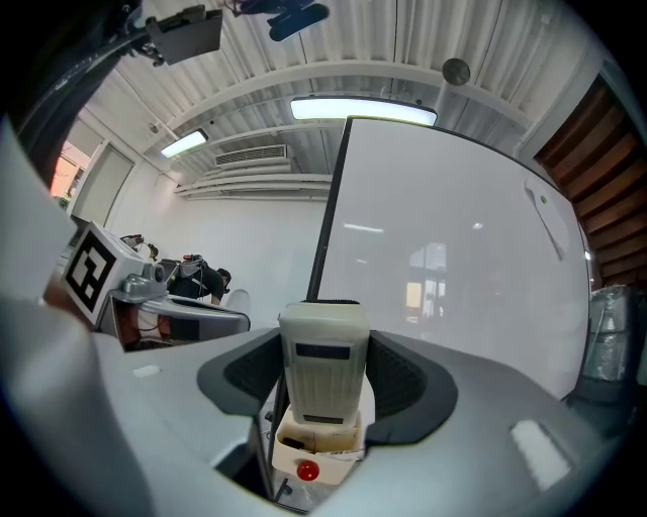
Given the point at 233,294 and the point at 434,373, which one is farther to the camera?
the point at 233,294

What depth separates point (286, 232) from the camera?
2229 millimetres

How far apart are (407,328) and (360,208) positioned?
237mm

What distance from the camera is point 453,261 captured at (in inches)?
9.36

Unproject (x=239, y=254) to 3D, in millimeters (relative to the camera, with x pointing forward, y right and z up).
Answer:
(2250, -1378, 9)

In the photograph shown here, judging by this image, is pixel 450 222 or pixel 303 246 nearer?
pixel 450 222

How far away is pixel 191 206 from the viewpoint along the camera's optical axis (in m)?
2.74

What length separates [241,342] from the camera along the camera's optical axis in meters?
0.07

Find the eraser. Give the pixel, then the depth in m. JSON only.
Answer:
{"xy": [325, 353], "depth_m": 0.087}

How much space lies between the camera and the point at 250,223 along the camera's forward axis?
2.36 meters

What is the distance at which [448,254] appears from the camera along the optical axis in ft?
0.79

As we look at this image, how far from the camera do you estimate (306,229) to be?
2202mm

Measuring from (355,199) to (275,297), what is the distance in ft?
6.57

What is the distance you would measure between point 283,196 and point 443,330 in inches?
99.90

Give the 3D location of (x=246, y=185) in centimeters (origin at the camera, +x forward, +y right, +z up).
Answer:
(218.2, -128.1, 113.6)

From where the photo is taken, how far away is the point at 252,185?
216.4 cm

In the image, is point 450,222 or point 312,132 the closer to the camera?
point 450,222

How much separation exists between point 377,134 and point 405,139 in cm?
7.7
